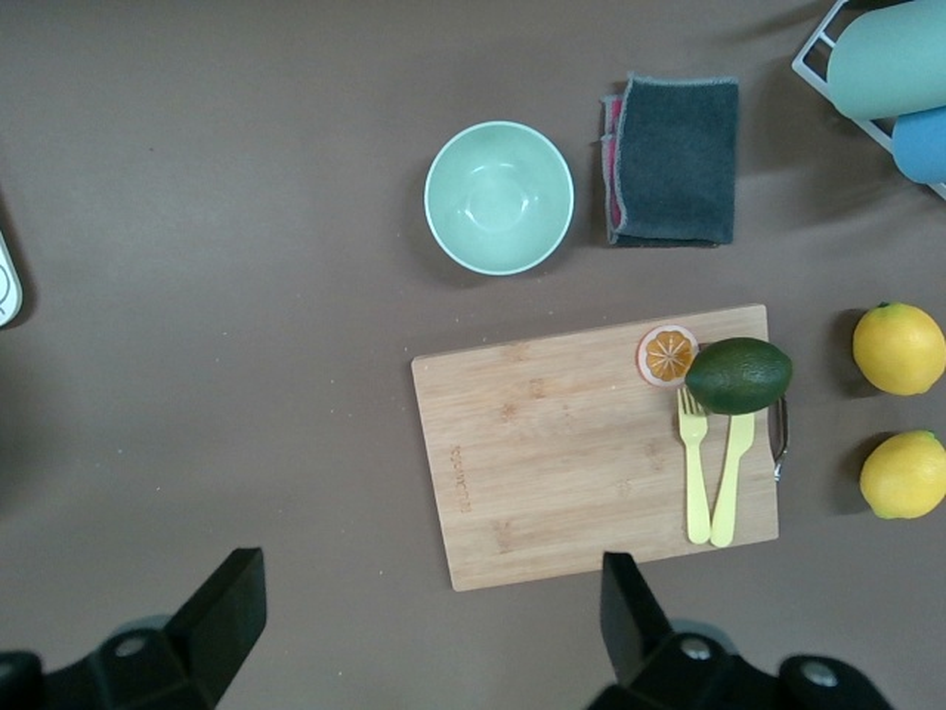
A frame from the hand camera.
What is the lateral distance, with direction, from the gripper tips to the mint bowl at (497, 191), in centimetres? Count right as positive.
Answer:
+3.2
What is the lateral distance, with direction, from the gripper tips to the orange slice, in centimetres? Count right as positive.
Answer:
+19.0
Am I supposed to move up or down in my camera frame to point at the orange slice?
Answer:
up
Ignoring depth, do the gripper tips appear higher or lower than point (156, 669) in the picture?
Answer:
higher
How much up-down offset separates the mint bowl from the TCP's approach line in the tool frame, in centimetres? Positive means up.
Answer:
+16.4
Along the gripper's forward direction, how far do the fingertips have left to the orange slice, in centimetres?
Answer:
36.1
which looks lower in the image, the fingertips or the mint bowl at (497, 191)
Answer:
the fingertips
